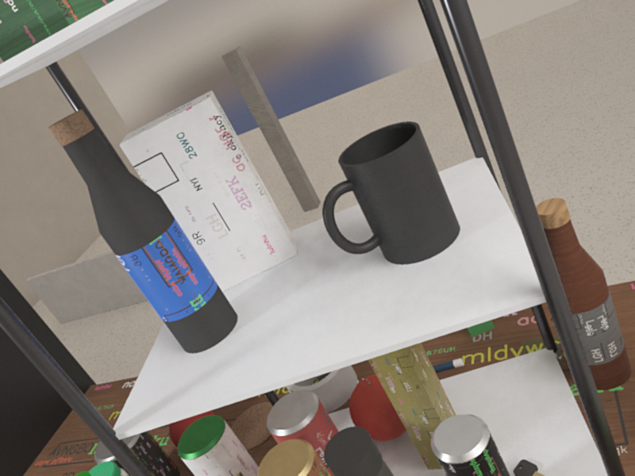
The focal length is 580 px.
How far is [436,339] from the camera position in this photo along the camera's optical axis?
2.795 feet

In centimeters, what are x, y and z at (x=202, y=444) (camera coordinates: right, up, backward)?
(-13.6, -24.5, -69.1)

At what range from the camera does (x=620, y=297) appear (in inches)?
29.94

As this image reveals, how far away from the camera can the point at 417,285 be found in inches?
18.55

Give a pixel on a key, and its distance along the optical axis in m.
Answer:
(526, 469), 0.606 m

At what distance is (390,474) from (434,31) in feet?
1.331

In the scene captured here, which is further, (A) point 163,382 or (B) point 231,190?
(B) point 231,190

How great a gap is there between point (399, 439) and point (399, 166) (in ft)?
1.318

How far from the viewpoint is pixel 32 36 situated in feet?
1.152

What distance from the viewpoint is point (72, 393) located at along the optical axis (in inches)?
18.05

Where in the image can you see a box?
(212, 190)

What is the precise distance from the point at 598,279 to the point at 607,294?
0.083 feet

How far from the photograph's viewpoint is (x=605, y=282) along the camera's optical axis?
604mm

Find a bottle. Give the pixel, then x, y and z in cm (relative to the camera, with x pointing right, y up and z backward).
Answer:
[148, 241], at (-14.1, -0.3, -48.8)

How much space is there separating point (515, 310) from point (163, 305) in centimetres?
29.5

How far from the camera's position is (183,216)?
0.584m

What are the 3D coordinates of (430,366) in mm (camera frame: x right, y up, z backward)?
(121, -137, -621)

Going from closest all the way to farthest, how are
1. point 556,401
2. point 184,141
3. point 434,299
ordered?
1. point 434,299
2. point 184,141
3. point 556,401

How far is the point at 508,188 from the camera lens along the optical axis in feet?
1.163

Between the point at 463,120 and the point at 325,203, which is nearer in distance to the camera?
the point at 325,203
